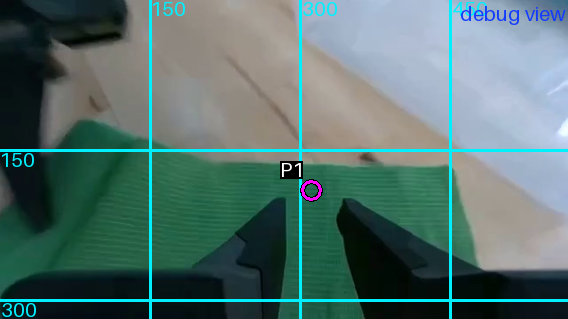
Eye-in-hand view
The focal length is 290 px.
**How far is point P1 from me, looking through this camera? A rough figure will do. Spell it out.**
sixteen centimetres

